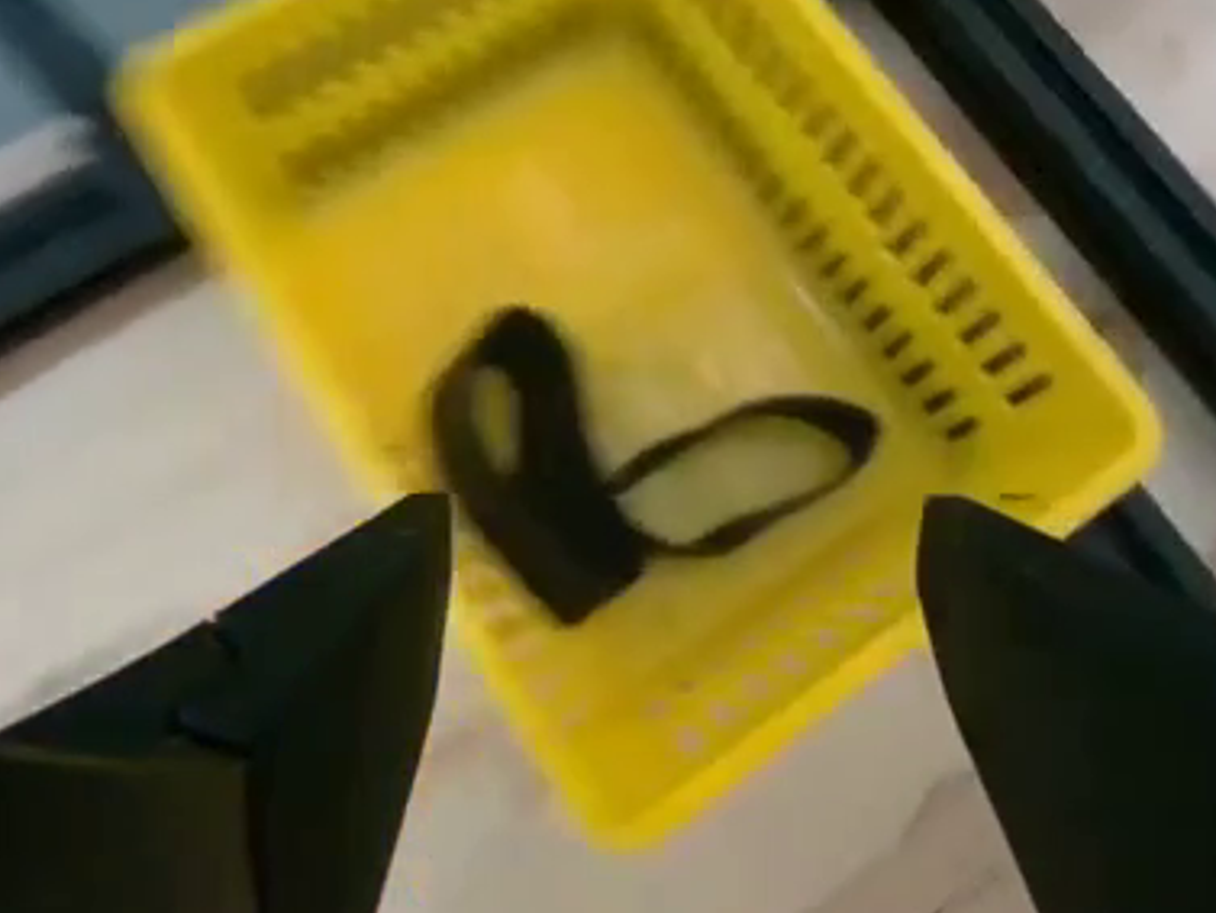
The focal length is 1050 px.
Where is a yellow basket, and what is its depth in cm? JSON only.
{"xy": [653, 321], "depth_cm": 23.0}
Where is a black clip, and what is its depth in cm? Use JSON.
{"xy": [533, 466], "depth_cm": 20.4}
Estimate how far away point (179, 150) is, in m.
0.178
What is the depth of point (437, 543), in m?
0.099
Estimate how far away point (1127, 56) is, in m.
0.258
